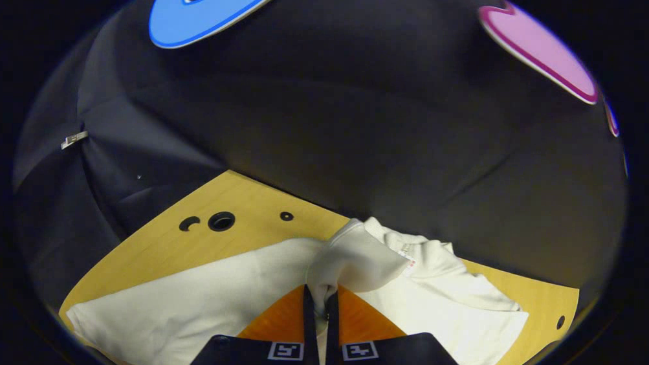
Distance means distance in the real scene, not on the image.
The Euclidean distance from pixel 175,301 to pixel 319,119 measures 33.9 cm.
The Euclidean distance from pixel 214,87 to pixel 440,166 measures 30.8 cm.
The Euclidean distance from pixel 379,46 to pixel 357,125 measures 9.6 cm.
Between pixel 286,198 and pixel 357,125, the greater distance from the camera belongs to pixel 286,198.
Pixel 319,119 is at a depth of 21.9 cm.
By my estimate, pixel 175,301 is 18.9 cm from the camera.
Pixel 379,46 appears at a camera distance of 12.6 cm.
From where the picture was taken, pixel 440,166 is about 19.3 cm away.
